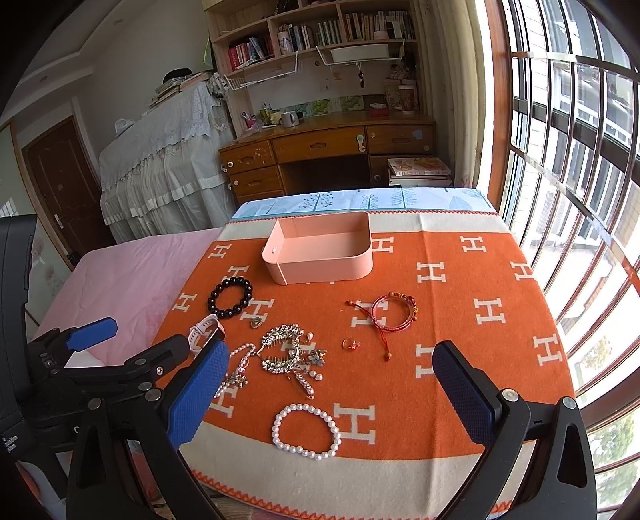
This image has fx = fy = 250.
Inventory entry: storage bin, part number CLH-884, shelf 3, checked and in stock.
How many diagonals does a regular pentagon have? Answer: Five diagonals
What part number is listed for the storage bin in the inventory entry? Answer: The storage bin's part number is CLH-884.
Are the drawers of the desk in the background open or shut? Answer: They are shut
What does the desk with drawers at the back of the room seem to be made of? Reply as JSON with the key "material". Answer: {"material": "wood"}
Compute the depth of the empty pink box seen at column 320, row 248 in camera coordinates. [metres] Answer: Around 0.453 m.
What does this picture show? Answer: Black gripper jaws reach toward an orange and cream patterned cloth holding bracelets, other jewelry and a pink tray, in a room with a desk, bookshelves and a barred window.
